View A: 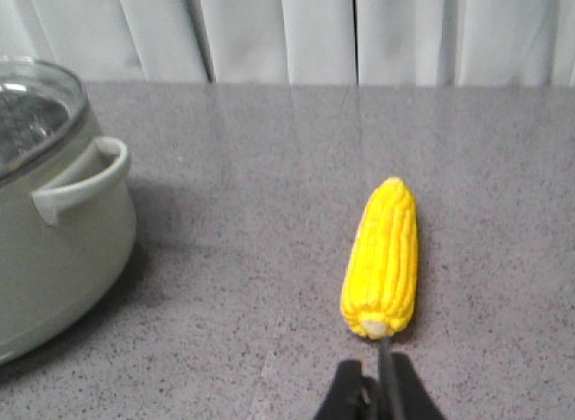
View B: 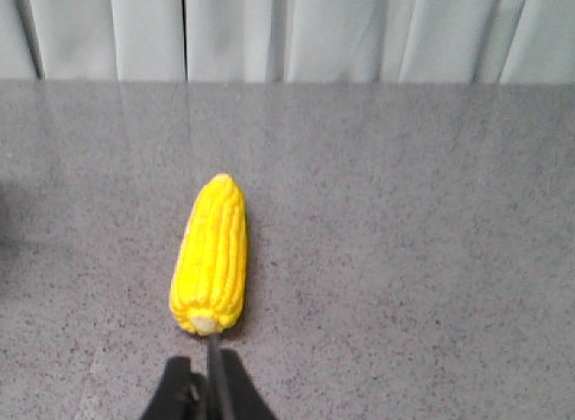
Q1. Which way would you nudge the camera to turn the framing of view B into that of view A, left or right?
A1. Left

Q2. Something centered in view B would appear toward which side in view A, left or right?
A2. Right

